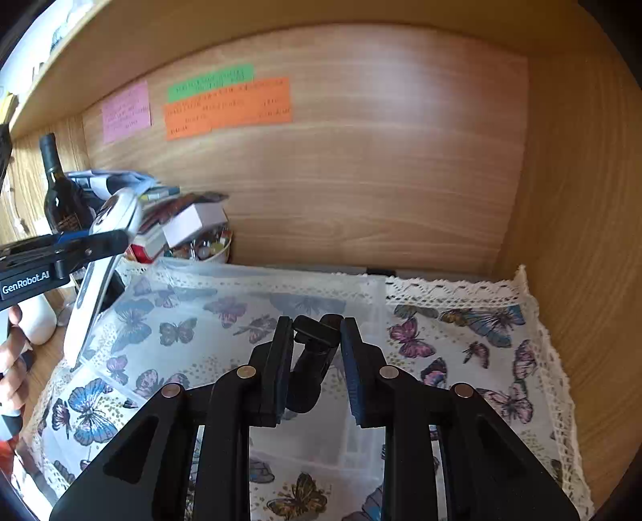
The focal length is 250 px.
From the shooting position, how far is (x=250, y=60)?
8.83 inches

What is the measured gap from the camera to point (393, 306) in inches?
10.96

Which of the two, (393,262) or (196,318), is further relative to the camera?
(393,262)

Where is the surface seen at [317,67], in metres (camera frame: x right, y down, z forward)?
(0.003, -0.235, 0.224)

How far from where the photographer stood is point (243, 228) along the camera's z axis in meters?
0.373

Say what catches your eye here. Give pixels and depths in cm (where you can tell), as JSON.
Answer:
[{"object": "wooden side wall", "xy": [582, 241]}, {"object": "translucent plastic box", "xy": [240, 304], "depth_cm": 29.3}, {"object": "dark wine bottle", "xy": [60, 192]}]

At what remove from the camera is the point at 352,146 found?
0.914ft

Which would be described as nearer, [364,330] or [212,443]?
[212,443]

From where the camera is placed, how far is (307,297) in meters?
0.297

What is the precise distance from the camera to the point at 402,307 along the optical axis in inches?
10.87

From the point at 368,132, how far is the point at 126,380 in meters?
0.402

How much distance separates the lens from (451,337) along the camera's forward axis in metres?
0.231

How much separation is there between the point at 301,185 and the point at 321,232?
2.90 inches

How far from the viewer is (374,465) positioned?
139mm

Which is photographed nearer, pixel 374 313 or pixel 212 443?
pixel 212 443

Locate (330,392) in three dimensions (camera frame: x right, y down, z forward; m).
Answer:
(0.014, 0.111, 0.196)

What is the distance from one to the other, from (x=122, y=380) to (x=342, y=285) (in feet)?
0.950
